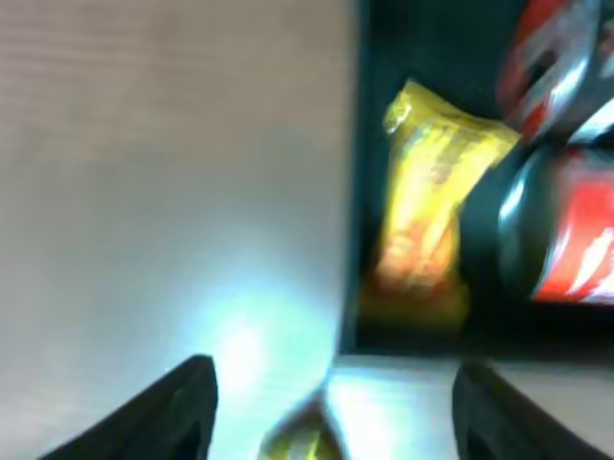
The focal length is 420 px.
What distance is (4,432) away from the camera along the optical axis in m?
0.30

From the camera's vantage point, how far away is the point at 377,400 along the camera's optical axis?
0.851ft

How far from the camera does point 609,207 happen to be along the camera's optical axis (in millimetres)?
168

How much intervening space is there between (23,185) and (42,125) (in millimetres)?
41

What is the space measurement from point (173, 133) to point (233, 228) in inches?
2.70

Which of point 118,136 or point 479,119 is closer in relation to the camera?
point 479,119

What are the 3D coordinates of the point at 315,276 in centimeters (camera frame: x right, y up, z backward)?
(0.6, -2.9, -25.7)

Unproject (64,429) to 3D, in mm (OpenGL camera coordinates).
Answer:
(-165, -136, -290)

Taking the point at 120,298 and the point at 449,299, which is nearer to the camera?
the point at 449,299

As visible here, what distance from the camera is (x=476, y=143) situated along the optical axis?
21.2cm

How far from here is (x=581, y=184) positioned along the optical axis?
0.17 meters

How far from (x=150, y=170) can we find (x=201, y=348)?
0.12m

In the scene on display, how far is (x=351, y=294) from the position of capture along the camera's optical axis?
255 millimetres

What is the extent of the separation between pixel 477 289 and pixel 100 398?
0.26 m

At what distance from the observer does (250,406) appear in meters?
0.27

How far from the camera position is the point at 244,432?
0.897ft

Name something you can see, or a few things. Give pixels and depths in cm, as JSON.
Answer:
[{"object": "yellow foil snack packet", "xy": [424, 219], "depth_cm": 22.1}]

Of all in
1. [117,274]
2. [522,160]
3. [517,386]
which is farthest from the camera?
[117,274]
